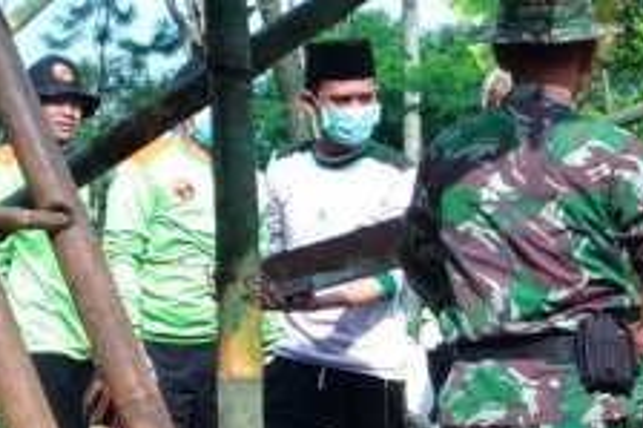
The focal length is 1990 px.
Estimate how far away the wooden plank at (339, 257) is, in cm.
467.2
